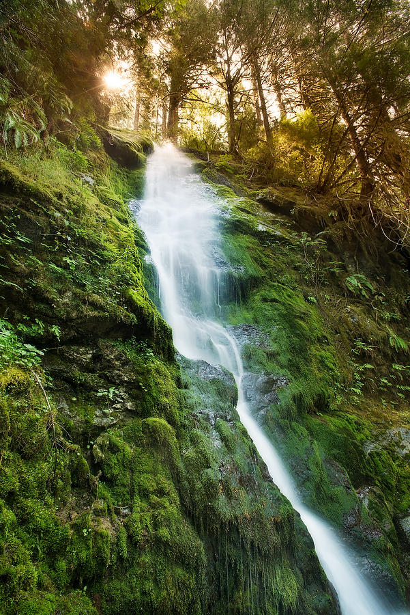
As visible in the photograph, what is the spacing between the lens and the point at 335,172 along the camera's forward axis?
11734 mm

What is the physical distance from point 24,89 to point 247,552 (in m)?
6.94

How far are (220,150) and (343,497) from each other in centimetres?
1601

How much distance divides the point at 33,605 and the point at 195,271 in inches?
276

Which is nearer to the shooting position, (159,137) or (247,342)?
(247,342)

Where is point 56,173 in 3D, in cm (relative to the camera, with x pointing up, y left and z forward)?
(215, 238, 486)

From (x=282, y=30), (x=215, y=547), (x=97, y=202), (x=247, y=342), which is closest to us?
(x=215, y=547)

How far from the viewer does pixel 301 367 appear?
7.05m

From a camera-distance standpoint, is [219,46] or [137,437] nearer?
[137,437]

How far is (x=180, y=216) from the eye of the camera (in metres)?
10.1

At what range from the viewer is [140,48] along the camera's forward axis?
6.21 m

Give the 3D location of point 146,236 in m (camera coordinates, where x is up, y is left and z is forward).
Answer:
(1.97, 1.64, 8.48)

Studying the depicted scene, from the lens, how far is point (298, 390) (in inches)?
257

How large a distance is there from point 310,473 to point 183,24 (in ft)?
57.5

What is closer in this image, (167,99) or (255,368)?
(255,368)

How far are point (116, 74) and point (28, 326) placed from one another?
229 inches

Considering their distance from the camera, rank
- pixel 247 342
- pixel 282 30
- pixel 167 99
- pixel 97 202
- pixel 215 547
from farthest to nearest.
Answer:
1. pixel 167 99
2. pixel 282 30
3. pixel 247 342
4. pixel 97 202
5. pixel 215 547

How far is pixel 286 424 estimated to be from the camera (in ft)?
19.4

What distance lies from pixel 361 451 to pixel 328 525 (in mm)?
1679

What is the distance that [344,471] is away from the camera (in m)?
5.81

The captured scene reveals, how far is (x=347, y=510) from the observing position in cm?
534

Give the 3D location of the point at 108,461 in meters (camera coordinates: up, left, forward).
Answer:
(-1.43, 0.90, 2.83)

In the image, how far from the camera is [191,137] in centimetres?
1595
